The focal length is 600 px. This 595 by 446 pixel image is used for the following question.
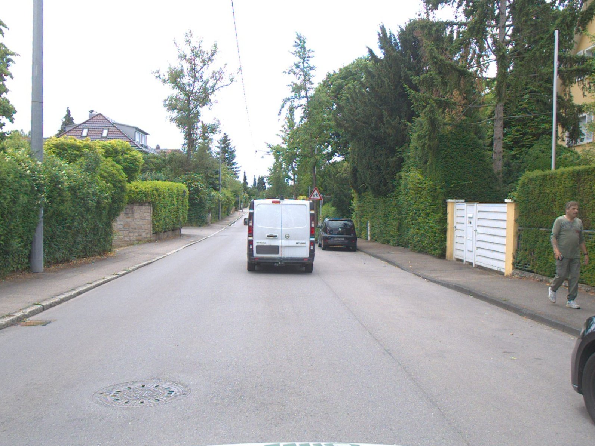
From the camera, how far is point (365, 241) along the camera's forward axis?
32.9m

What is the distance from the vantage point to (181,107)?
5354 cm

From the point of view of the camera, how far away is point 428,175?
892 inches

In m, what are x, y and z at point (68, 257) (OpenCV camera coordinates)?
(-6.48, 0.94, 16.94)

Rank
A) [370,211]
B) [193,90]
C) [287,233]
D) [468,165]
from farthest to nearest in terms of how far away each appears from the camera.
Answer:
[193,90], [370,211], [468,165], [287,233]

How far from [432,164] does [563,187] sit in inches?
364

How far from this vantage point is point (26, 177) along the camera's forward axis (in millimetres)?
12707

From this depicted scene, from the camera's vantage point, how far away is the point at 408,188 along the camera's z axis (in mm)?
25814

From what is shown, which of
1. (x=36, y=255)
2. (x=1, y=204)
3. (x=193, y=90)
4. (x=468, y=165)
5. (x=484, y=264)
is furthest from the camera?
(x=193, y=90)

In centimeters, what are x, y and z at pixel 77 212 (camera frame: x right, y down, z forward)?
(-614, -28, 1673)

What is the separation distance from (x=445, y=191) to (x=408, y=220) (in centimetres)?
522

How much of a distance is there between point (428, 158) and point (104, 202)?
11.9m

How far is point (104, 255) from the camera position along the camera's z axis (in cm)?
2013

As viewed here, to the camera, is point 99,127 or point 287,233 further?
point 99,127

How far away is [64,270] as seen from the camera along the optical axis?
1506 cm

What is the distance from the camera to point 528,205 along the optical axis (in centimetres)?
1499

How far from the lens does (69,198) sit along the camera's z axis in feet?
52.0

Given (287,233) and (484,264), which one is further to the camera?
(484,264)

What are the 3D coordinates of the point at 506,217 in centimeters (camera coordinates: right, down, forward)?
(574, -14, 1678)

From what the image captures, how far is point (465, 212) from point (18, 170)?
13687 mm

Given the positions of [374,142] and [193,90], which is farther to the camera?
[193,90]

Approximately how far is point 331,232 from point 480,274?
40.0ft

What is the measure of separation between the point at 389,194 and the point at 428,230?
7042mm
